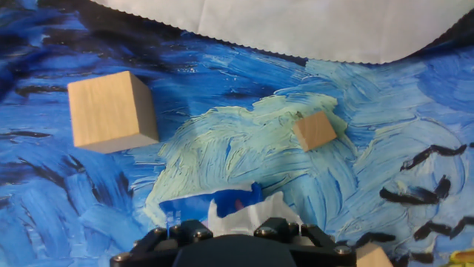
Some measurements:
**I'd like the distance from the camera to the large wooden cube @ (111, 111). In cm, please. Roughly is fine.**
Estimated at 30 cm.

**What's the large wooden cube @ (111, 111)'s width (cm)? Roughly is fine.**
roughly 8 cm

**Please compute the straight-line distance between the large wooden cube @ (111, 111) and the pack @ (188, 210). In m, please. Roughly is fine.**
Somewhere around 0.11 m.

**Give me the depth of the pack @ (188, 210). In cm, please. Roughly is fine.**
Roughly 30 cm.

